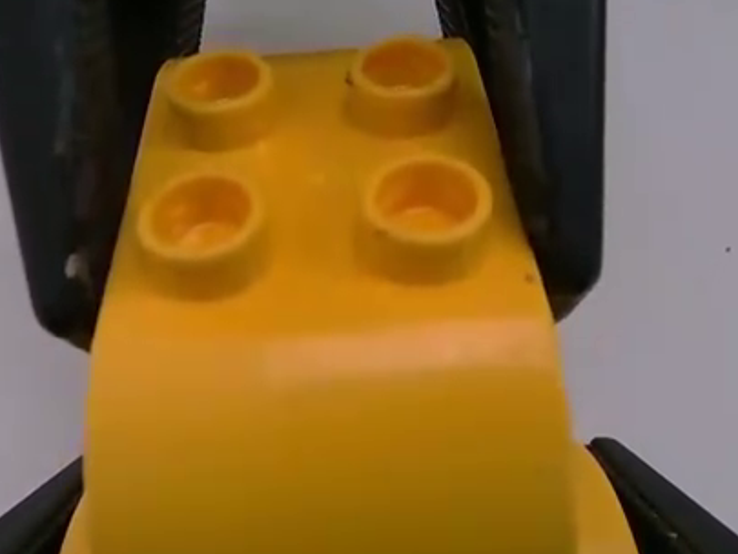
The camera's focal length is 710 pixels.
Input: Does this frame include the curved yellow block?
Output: Yes.
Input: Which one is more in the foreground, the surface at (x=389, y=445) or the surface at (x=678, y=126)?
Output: The surface at (x=389, y=445).
